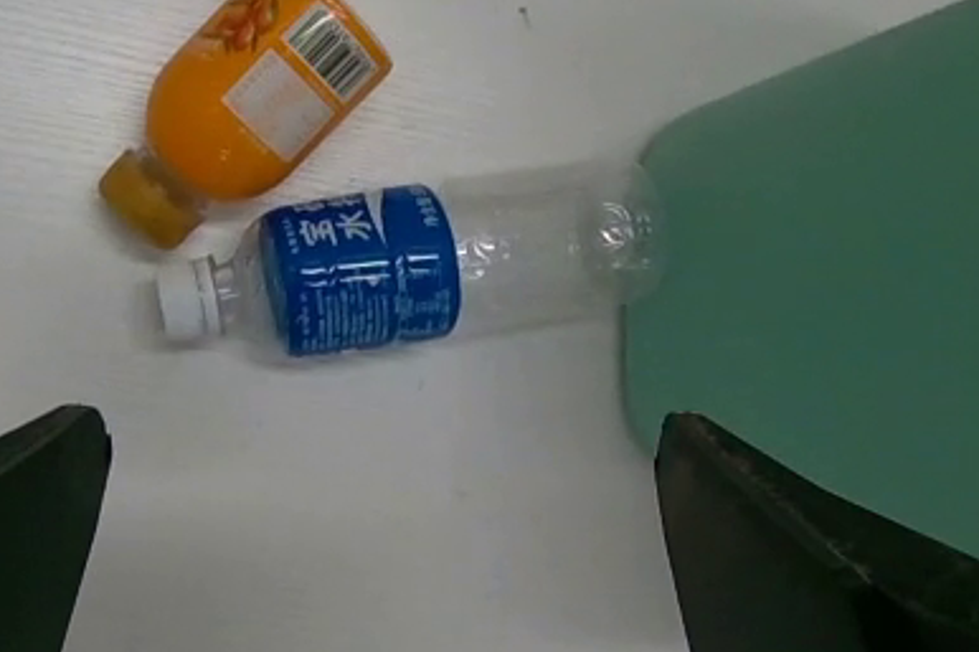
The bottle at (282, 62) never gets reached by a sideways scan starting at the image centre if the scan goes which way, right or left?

right

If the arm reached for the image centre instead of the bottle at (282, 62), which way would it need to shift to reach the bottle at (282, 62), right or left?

left

